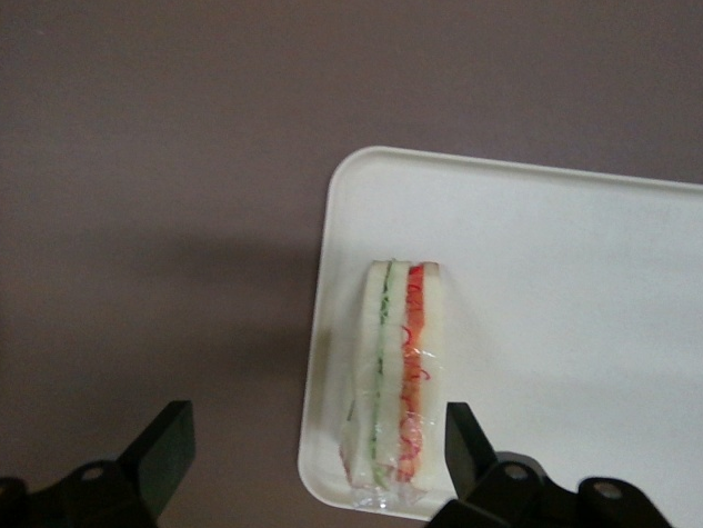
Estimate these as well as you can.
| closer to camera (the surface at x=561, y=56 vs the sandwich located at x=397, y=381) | The sandwich located at x=397, y=381. |
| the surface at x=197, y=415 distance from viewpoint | 13.2 in. |
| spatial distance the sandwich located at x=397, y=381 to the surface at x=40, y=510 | 7.0 in. |
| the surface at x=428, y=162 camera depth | 11.8 in. |
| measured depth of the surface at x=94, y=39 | 12.3 in. |
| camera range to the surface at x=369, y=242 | 12.2 in. |
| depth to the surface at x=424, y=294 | 11.3 in. |
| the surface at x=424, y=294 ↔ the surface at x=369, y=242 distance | 2.2 in. |
